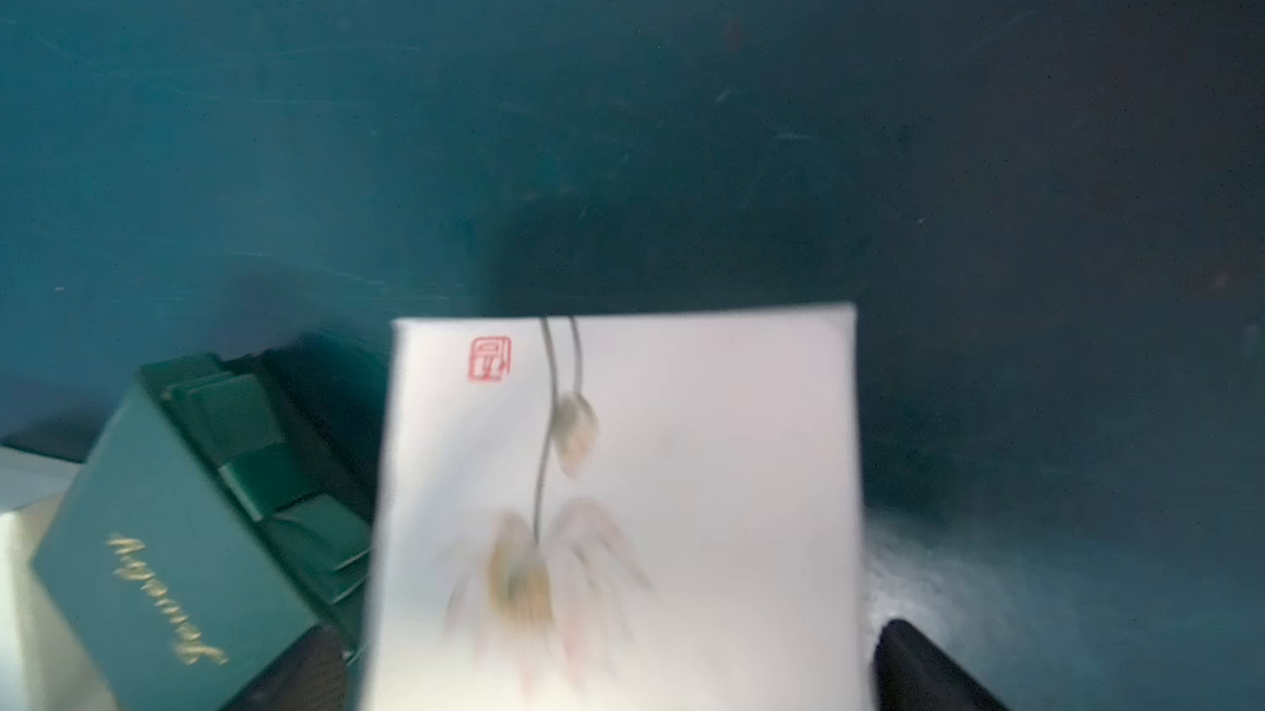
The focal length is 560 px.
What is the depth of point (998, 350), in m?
0.108
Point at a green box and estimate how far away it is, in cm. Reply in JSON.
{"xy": [206, 541], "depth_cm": 13.4}
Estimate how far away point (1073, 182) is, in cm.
10.0
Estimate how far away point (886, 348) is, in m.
0.114
